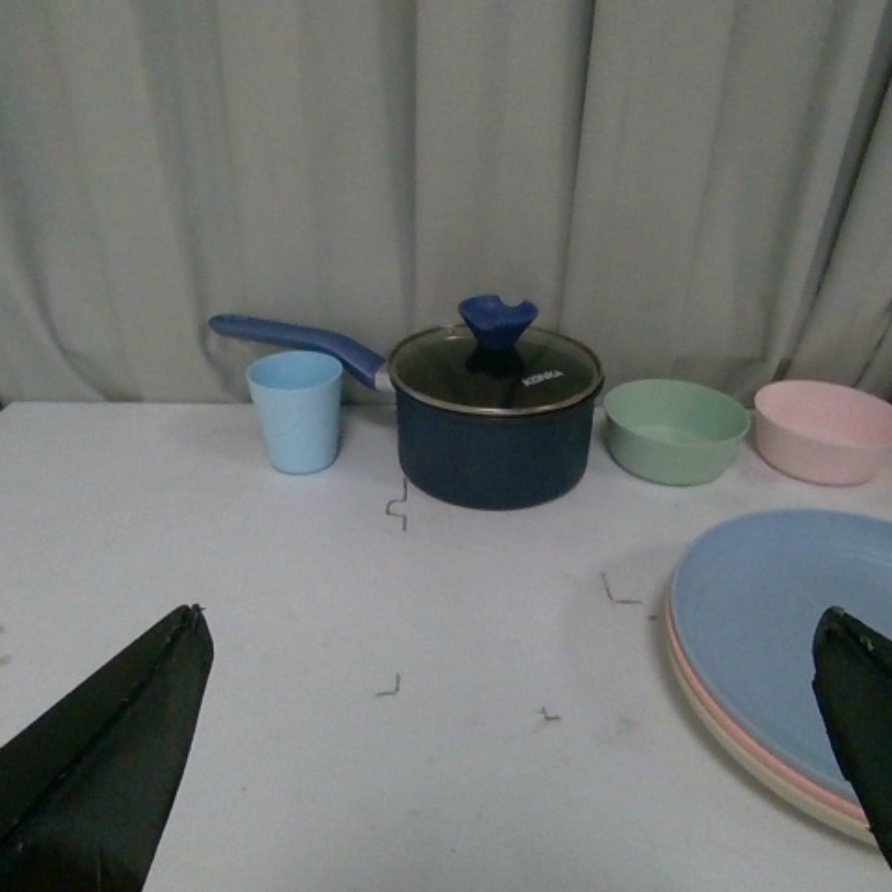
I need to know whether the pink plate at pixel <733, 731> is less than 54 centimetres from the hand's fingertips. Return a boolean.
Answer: true
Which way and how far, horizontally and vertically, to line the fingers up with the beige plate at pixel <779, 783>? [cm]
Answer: right 15.3 / down 23.1
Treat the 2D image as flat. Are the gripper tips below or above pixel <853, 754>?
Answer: above
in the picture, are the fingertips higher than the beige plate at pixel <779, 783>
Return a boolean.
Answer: true
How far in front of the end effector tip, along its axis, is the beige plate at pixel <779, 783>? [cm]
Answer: 14.1
